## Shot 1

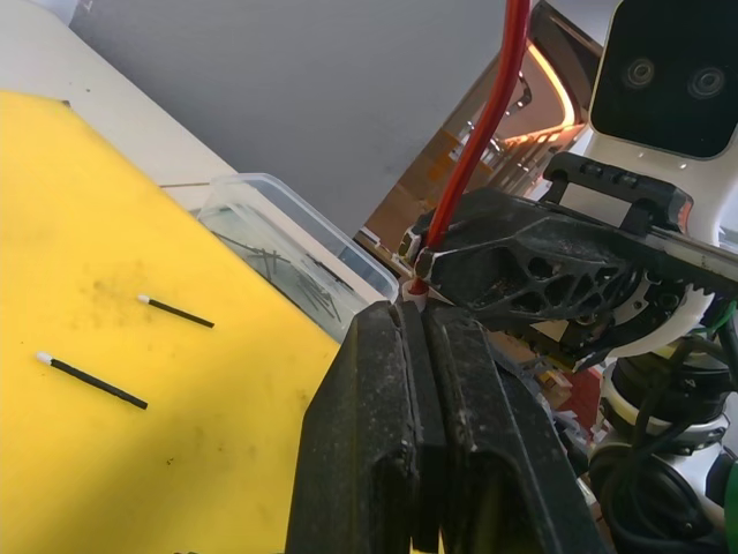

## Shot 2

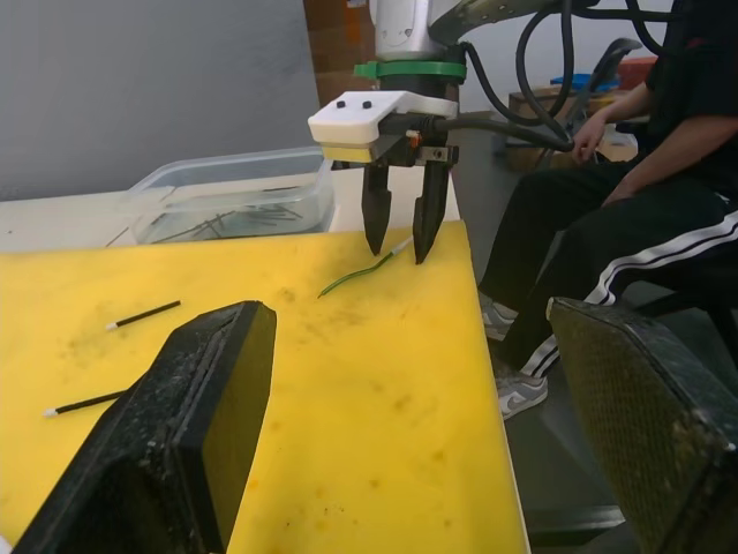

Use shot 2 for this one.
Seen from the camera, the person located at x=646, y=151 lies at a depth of 959 millimeters.
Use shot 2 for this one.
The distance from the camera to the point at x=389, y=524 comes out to 190 millimeters.
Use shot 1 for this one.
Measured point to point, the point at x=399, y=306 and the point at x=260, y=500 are 200 millimeters apart.
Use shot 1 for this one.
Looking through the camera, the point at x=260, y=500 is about 237 millimeters away.
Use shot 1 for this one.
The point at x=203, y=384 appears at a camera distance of 274 millimeters.
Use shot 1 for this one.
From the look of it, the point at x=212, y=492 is 224 millimeters from the camera.
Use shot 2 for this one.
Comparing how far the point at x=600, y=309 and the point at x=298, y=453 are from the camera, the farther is the point at x=298, y=453.
